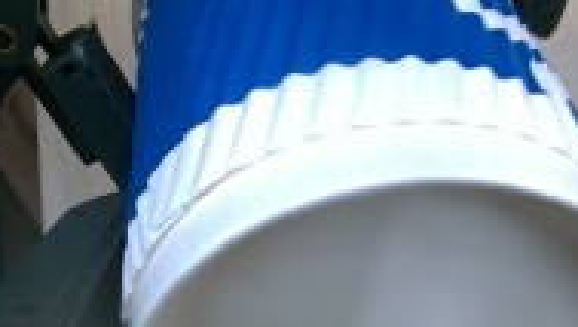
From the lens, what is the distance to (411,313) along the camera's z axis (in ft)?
0.220

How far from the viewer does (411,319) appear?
67 mm

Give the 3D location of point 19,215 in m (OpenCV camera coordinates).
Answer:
(-0.118, 0.023, 0.290)

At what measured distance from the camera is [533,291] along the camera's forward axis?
67 millimetres

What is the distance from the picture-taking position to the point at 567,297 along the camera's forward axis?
0.222 feet

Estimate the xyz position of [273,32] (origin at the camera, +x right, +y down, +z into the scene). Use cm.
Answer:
(-0.2, -1.3, 6.8)

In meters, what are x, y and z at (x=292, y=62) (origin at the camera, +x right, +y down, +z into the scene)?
(0.000, -0.010, 0.065)

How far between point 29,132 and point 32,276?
0.254m

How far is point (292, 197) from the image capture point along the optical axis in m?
0.055

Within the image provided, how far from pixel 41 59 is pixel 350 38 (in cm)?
7.3

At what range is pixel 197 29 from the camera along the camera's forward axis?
7.5 cm

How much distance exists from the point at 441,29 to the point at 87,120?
0.242 ft

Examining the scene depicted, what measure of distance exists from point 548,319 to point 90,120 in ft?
0.276

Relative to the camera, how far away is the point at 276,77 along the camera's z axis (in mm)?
64

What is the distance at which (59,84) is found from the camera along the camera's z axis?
0.383 ft

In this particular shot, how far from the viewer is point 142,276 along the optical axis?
0.204ft

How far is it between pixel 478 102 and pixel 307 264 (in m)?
0.022

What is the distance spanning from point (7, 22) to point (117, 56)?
4.55 inches
